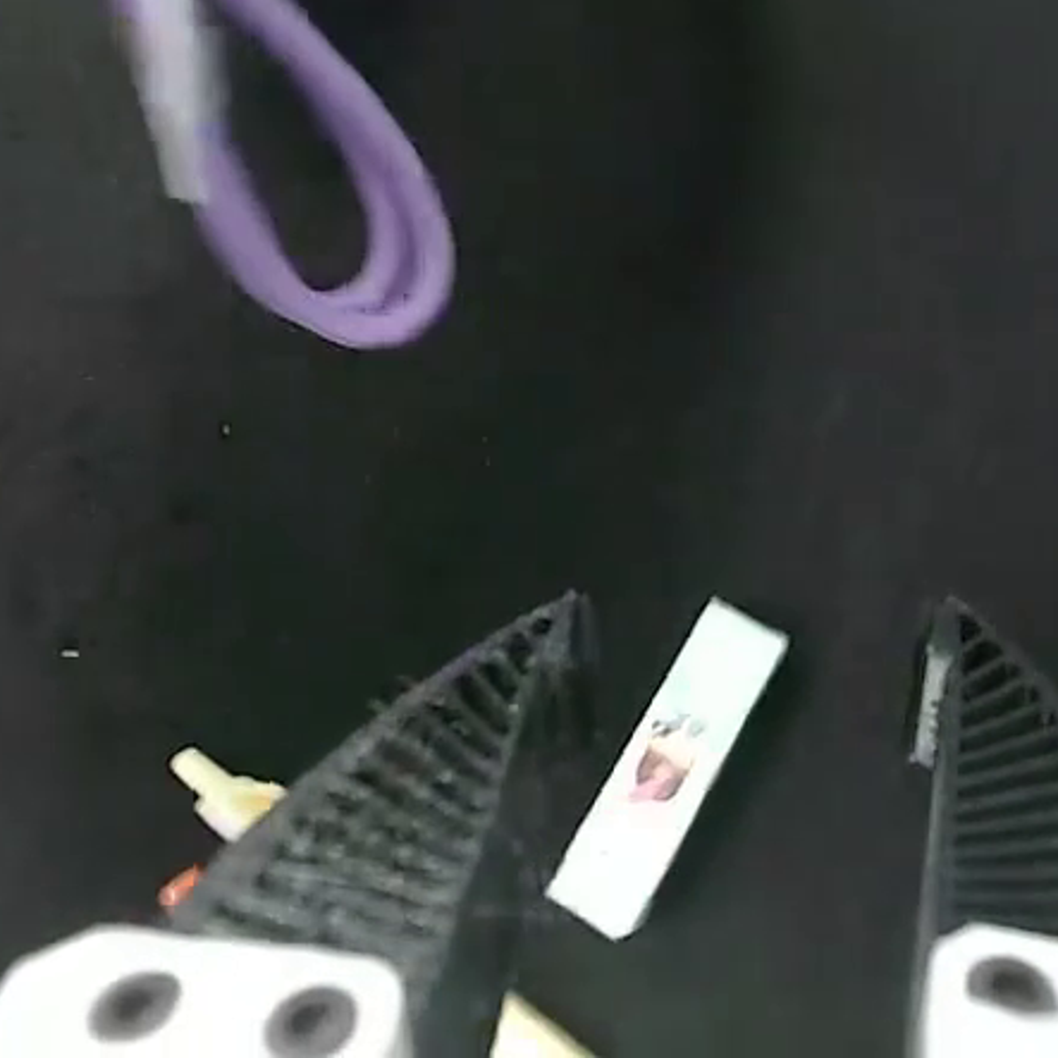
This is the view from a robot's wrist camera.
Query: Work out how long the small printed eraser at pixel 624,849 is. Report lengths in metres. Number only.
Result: 0.060
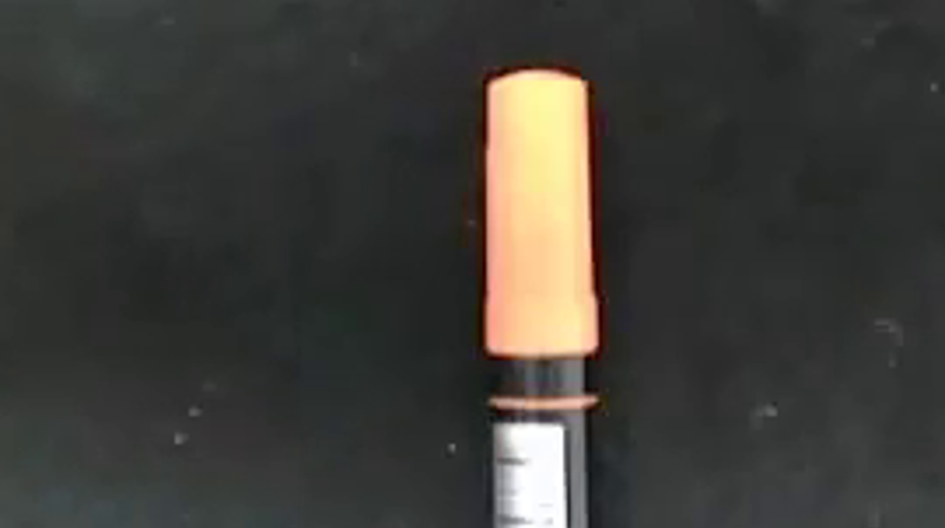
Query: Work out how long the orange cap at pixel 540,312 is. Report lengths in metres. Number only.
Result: 0.026
